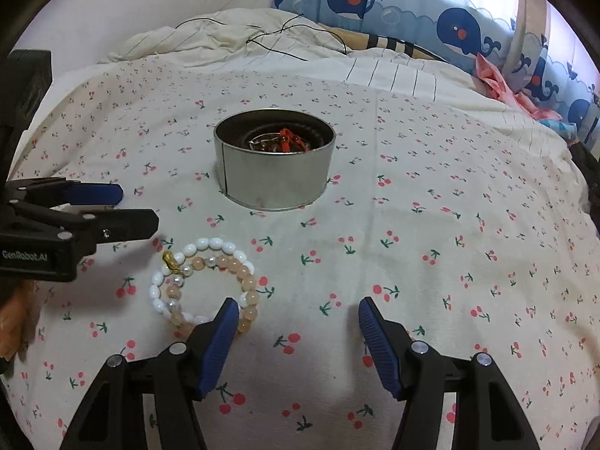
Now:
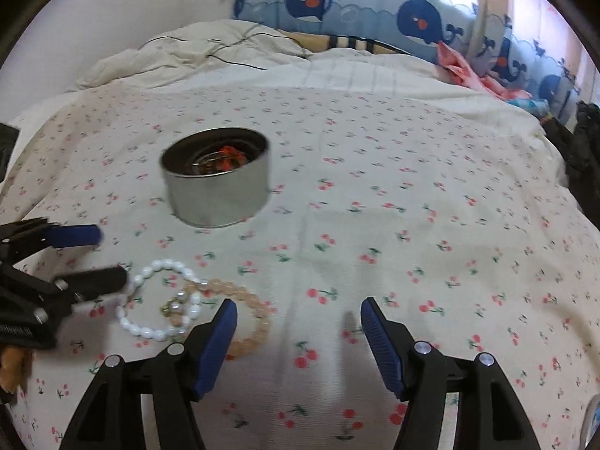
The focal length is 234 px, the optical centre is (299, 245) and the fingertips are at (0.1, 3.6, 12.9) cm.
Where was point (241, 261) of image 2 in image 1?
[304, 250]
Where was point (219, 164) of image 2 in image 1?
[276, 145]
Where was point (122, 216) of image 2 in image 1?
[161, 187]
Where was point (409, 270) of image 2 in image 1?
[462, 275]
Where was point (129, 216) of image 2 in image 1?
[170, 189]
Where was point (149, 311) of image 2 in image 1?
[190, 293]
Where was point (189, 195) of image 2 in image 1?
[247, 172]
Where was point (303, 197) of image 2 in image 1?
[363, 191]
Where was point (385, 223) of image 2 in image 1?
[444, 226]
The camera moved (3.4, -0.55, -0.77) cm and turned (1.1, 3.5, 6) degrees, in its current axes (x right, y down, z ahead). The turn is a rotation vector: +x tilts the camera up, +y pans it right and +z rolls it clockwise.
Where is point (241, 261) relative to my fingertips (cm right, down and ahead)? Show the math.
Same point in image 1: (304, 250)
Lens distortion: small
With the camera's turn undone = (304, 250) rotated by (-1.1, -3.5, -6) degrees = (290, 255)
Parallax in x = 290 - 241 = 49 px
Pixels from centre = 290 - 299 = -9 px
Depth = (focal length * move right - pixels from centre * move ahead) / parallax = (234 * 3.4 - (-9) * (-0.77)) / 49 = (795.6 - 6.93) / 49 = 788.67 / 49 = 16.1 cm
Right of the camera = (x - centre x) * depth / focal length = (241 - 299) * 16.1 / 234 = -4.0 cm
Down from the camera = (y - centre y) * depth / focal length = (261 - 245) * 16.1 / 234 = 1.1 cm
Offset = (right, down, depth) - fingertips = (-4.0, 1.1, 16.1) - (0.1, 3.6, 12.9) = (-4.1, -2.5, 3.2) cm
If I closed now, would that point be between the fingertips? no
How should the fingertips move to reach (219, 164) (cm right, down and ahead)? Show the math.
Same point in image 1: (276, 145)
Lens distortion: too large to triangulate
Depth by eye: about 19.5 cm
Right of the camera: about -7.3 cm
Down from the camera: about -7.4 cm
Offset = (right, down, depth) - fingertips = (-7.3, -7.4, 19.5) - (0.1, 3.6, 12.9) = (-7.4, -11.0, 6.6) cm
If I closed now, would that point be between the fingertips? no
